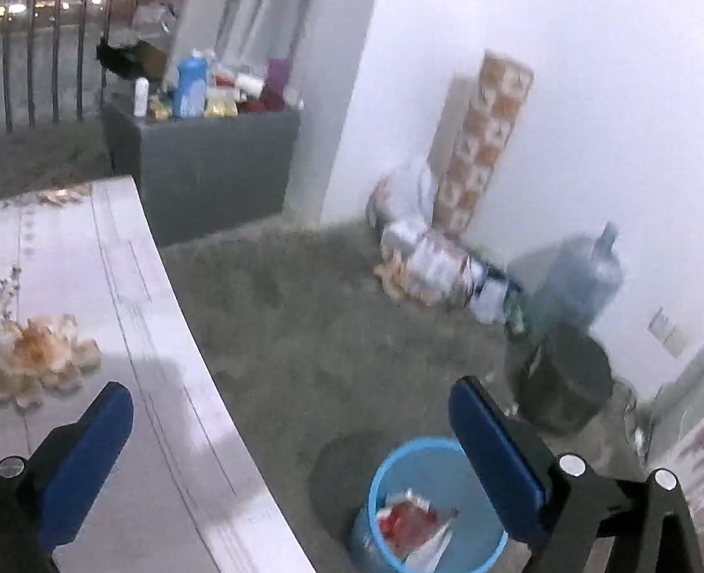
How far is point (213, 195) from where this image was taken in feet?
3.804

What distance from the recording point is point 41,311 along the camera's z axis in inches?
11.01

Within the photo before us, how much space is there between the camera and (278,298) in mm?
1114

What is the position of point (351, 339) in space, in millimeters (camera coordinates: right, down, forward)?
(0, 144, 1074)

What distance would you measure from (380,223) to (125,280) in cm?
127.0

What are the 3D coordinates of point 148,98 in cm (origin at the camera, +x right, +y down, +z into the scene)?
(-57.9, -55.6, 94.1)

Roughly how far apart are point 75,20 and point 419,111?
193.0 centimetres

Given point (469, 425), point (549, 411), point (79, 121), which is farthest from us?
point (79, 121)

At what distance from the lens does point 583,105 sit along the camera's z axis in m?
1.135

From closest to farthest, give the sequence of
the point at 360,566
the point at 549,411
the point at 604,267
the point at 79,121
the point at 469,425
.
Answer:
the point at 469,425, the point at 360,566, the point at 549,411, the point at 604,267, the point at 79,121

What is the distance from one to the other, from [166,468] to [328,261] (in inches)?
44.07

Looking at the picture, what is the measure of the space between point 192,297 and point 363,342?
49.2 cm

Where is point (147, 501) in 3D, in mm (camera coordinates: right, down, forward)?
(-129, 145, 205)

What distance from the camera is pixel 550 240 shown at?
1.398m

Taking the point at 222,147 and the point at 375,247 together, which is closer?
the point at 222,147

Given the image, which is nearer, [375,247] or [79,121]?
[375,247]

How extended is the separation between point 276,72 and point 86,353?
1111mm

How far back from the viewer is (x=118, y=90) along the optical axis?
176.6 centimetres

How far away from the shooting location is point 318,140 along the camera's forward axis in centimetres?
134.2

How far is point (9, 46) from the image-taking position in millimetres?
1206

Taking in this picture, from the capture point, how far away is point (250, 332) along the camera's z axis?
991mm

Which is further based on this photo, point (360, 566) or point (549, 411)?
point (549, 411)

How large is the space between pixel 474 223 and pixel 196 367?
5.015 ft
